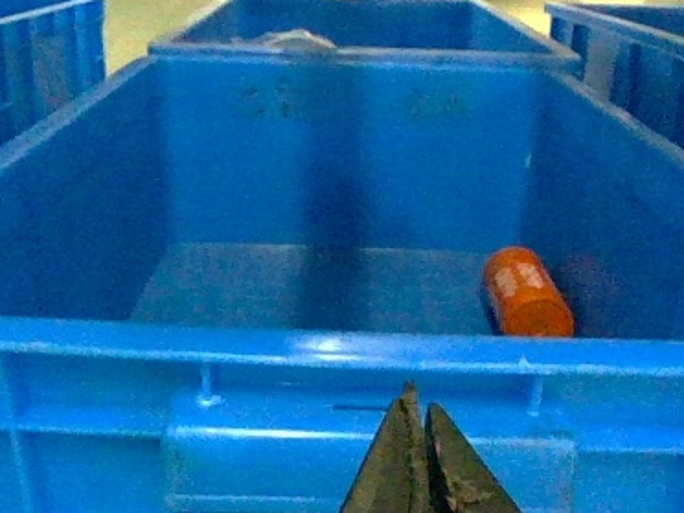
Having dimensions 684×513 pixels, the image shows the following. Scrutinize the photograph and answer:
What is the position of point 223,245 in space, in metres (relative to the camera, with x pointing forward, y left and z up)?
(0.616, 0.099, 0.009)

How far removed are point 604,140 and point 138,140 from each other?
0.30m

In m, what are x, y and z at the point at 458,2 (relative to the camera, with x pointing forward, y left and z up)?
(0.986, -0.157, 0.342)

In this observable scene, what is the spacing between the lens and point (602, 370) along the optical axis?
176 millimetres

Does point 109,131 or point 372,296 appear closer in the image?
point 109,131

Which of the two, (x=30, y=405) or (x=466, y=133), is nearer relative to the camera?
(x=30, y=405)

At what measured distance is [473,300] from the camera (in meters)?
0.56

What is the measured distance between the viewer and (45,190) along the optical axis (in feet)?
1.12

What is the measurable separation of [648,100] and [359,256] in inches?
13.41

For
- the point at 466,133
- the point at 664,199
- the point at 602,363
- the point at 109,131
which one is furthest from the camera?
the point at 466,133

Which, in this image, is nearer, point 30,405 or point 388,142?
point 30,405

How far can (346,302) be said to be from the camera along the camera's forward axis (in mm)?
549

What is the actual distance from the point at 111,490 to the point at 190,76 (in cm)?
41.7

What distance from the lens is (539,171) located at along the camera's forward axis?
1.865 ft

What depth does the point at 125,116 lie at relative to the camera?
0.48 m

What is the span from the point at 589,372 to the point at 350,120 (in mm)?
426

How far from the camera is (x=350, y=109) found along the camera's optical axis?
0.57 metres

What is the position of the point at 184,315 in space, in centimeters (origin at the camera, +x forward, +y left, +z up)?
(52.5, 11.2, -4.2)

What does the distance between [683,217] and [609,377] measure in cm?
18.2

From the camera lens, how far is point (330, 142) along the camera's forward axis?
58.4 cm

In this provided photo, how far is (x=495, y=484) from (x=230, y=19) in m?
0.90

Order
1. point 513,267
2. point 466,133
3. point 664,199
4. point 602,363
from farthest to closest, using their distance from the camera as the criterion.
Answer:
point 466,133 > point 513,267 > point 664,199 > point 602,363

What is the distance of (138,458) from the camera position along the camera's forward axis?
0.20 metres
